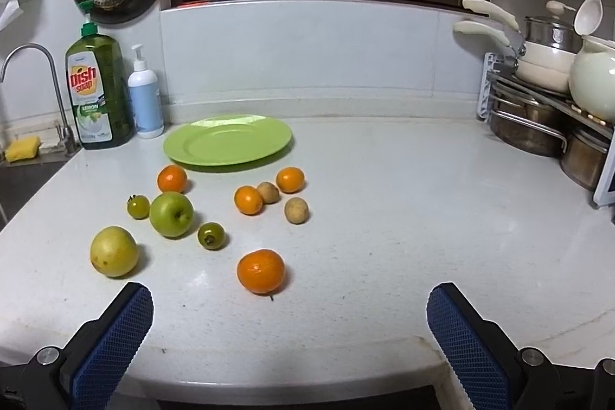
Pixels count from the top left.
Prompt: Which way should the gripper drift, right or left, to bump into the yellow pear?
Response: Left

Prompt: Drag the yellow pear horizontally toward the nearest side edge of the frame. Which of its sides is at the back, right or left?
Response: Right

